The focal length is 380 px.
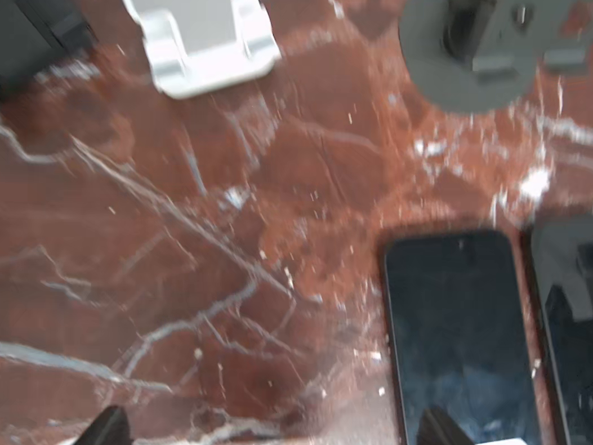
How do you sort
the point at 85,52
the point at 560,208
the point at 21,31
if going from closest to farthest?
the point at 21,31 → the point at 85,52 → the point at 560,208

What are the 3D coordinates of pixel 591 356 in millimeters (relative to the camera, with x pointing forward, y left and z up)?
(216, -160, -68)

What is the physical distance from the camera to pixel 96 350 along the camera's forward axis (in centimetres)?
19.0

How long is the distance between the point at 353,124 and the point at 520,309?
13.0 centimetres

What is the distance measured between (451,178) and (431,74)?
0.059 m

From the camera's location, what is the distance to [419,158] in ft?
0.724

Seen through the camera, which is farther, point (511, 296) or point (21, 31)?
point (511, 296)

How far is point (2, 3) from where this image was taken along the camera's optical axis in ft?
0.530

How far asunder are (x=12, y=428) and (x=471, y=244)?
25.1 cm

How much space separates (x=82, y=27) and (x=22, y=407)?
0.182m

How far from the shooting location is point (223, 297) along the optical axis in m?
0.200

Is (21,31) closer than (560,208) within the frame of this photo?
Yes

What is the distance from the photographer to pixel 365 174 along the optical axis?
0.709ft

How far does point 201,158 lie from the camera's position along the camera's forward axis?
206mm

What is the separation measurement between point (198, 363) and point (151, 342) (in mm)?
27

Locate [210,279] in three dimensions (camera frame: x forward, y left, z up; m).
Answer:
(0.200, 0.046, -0.028)

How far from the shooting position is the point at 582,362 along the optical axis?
0.215m

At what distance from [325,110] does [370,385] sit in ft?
0.468

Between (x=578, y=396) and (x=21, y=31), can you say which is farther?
(x=578, y=396)

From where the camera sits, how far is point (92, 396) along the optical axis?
0.617 feet

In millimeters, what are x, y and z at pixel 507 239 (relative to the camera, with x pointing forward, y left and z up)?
(213, -115, -8)

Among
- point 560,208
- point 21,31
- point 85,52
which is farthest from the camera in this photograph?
point 560,208

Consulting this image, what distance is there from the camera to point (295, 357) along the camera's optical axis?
202 mm
